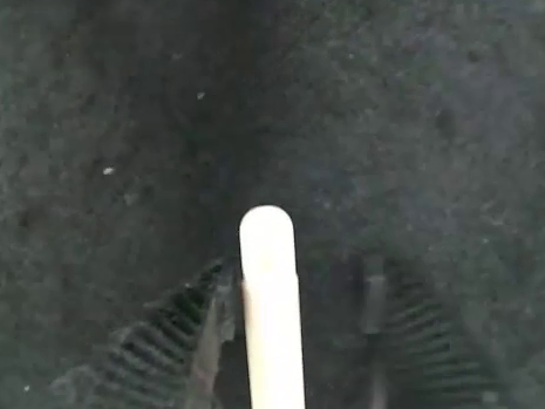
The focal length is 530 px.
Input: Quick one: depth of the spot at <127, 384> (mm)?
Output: Roughly 101 mm.
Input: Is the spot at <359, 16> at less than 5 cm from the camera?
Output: no
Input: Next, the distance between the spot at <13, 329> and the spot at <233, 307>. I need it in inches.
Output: Around 2.0 in.
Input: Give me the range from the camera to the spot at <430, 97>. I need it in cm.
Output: I'd say 11.1 cm.
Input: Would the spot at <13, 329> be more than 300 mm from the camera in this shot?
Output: no
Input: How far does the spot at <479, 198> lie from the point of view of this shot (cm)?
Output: Approximately 11.6 cm.
